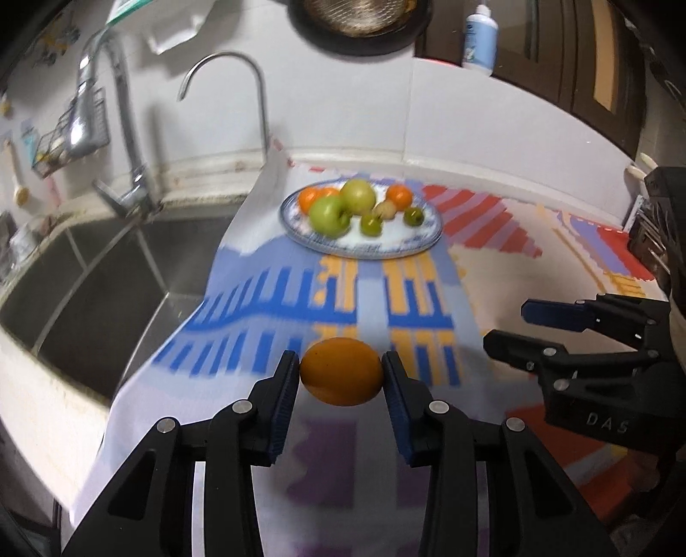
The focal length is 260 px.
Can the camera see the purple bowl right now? Nope
Looking at this photo, what's the depth of the spot at pixel (423, 132)? No need to be exact. Use a full sentence. Along the camera's viewing axis, the spot at pixel (423, 132) is 39 centimeters out.
Where in the image do you see the patterned cloth, and how far from the camera (in cm)? Don't guess: give missing if it isn't shown. (266, 300), 23 centimeters
Distance of the orange fruit at (341, 371) from camera < 20 centimeters? Don't guess: give missing if it isn't shown. Yep
